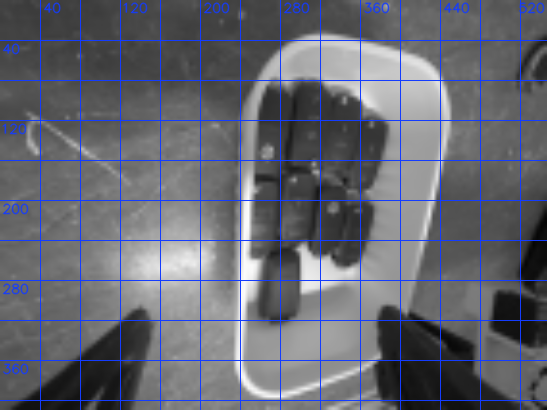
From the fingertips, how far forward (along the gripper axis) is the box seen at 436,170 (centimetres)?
11.3

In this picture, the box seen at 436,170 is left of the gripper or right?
right

